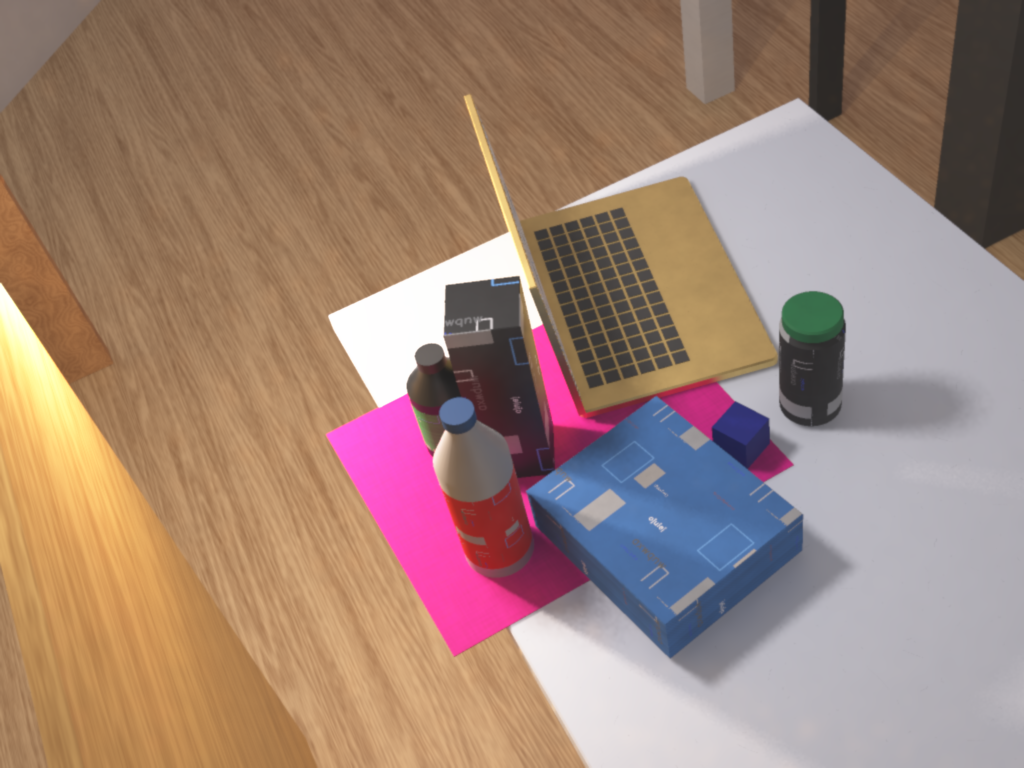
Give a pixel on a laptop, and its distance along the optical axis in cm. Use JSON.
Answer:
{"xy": [634, 293], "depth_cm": 137.7}

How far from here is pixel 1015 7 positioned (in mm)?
2090

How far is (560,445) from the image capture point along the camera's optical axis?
4.166ft

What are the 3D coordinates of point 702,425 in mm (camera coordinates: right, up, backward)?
(195, -43, -1256)

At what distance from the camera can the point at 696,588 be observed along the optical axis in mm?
1065

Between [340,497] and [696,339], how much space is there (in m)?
1.202

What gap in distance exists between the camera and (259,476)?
2432 mm

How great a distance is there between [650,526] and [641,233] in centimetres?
44.9

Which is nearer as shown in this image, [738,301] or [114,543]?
[114,543]

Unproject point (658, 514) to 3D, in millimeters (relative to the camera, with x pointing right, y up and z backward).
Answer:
(134, -119, -1121)

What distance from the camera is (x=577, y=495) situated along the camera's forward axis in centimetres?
115.0

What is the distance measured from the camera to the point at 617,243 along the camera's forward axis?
143.5cm

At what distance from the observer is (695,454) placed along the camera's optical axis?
1.158 m

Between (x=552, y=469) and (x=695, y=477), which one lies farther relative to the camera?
(x=552, y=469)

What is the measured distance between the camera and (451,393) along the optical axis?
1.207 meters

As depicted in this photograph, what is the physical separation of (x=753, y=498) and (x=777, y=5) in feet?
7.823

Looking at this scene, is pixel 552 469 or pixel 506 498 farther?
pixel 552 469

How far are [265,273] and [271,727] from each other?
138.7cm
